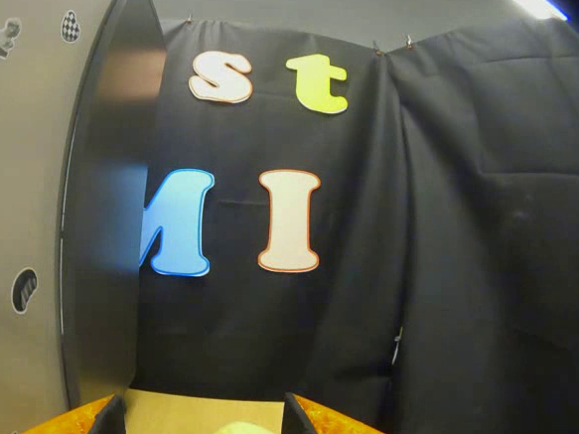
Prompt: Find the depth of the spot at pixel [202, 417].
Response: ~538 millimeters

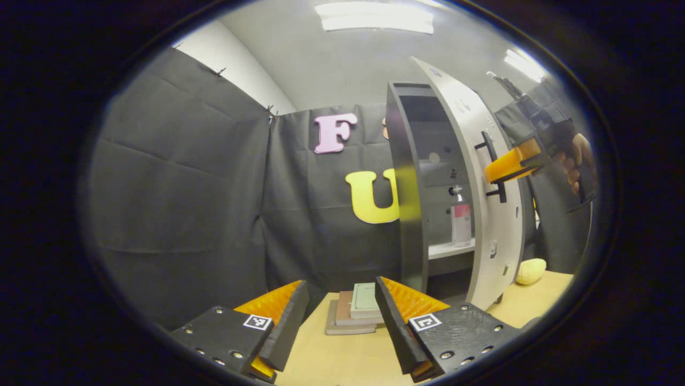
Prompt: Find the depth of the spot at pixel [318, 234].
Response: ~914 millimeters

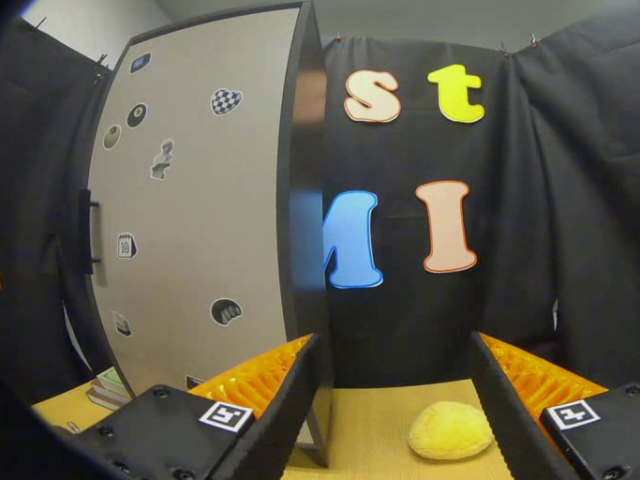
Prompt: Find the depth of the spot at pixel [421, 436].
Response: ~456 millimeters

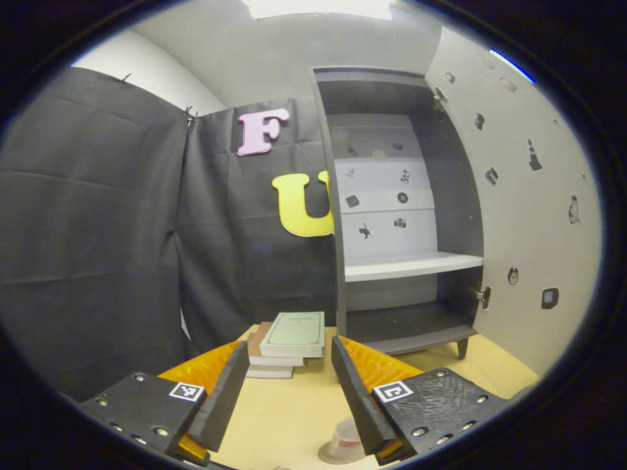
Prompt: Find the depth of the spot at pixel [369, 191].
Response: ~710 millimeters

